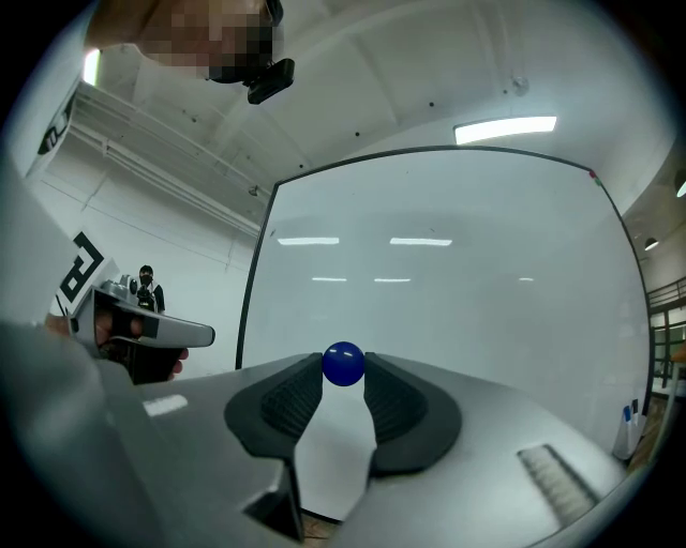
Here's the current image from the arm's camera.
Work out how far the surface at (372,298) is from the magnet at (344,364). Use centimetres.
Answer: 16.7 cm
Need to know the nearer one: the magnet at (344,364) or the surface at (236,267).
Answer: the magnet at (344,364)
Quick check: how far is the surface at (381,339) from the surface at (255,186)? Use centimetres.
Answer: 223.7 cm
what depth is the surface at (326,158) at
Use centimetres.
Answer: 213.0 cm
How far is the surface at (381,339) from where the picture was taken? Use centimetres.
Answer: 24.1 cm
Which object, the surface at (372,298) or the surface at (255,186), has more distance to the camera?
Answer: the surface at (255,186)
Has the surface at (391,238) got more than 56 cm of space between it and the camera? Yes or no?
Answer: no
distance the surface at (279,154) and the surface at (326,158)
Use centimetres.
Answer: 72.5 cm
